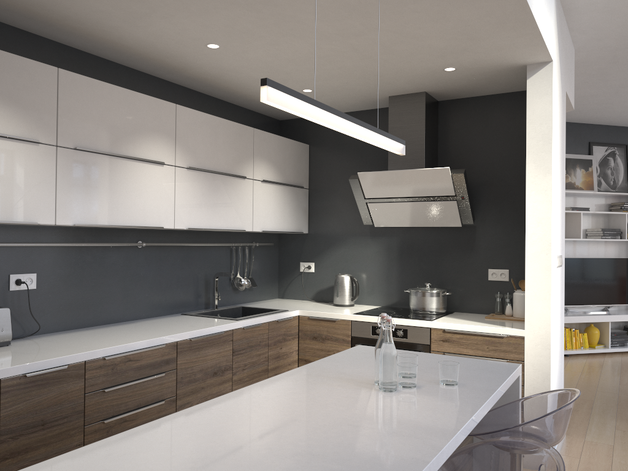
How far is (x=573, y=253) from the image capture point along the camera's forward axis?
719 cm

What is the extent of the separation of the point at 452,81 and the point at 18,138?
8.90ft

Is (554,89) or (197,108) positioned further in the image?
(197,108)

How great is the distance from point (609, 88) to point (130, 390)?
5.41m

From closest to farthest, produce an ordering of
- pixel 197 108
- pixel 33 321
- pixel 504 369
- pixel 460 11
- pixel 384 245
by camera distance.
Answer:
pixel 504 369 → pixel 460 11 → pixel 33 321 → pixel 197 108 → pixel 384 245

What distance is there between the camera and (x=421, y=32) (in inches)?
113

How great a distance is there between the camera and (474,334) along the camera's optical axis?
11.6 feet

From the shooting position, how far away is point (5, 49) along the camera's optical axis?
9.29ft

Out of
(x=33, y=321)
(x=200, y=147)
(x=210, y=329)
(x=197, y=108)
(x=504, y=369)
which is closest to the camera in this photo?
(x=504, y=369)

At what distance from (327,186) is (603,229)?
424 centimetres

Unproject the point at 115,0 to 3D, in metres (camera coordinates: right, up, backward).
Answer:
(-0.93, 1.10, -2.55)

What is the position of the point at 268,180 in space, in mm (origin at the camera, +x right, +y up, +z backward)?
(-357, 435, -4311)

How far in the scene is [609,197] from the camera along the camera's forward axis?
289 inches

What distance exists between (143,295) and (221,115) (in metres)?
1.57

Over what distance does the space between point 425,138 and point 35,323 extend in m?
2.84

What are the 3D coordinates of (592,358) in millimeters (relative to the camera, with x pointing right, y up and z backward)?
(3378, -1490, -6591)

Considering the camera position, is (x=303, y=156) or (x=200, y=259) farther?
(x=303, y=156)

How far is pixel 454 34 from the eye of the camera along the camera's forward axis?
290 cm

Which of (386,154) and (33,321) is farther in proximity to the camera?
(386,154)

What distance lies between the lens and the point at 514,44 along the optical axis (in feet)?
9.99

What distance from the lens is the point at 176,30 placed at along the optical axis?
290 centimetres

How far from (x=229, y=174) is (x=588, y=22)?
2835 mm

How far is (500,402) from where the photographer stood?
2.43 m
